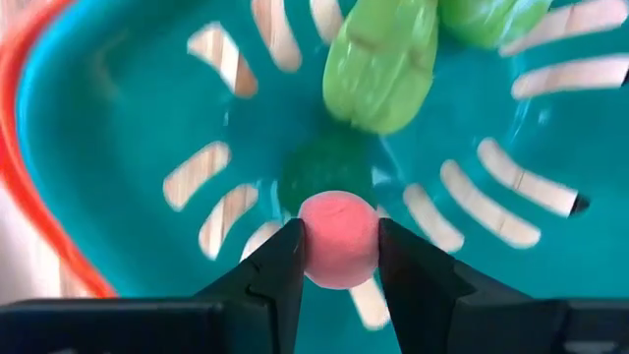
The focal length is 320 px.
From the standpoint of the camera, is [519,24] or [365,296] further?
[365,296]

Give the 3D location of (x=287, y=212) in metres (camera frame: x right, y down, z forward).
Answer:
(-0.016, 0.018, 0.174)

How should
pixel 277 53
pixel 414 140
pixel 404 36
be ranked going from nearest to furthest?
pixel 404 36, pixel 277 53, pixel 414 140

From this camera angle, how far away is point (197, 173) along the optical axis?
17.5 centimetres

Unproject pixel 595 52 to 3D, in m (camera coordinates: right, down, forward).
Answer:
(0.131, -0.060, 0.148)

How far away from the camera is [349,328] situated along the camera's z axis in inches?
6.45

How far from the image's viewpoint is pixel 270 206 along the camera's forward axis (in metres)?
0.18

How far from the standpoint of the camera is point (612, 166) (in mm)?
147

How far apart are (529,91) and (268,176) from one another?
0.16m

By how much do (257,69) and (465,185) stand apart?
138 mm

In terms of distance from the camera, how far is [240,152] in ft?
0.57

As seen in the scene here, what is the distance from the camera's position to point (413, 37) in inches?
5.08

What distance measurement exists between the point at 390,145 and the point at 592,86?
10.1 cm

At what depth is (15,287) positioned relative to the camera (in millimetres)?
182

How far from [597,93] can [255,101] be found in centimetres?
17.0

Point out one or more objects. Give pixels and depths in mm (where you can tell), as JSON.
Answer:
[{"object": "container", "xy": [117, 117]}, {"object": "pink ball", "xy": [338, 239], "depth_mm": 99}]

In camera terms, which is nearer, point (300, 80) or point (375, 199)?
point (300, 80)

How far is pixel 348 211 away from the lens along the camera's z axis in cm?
10.3
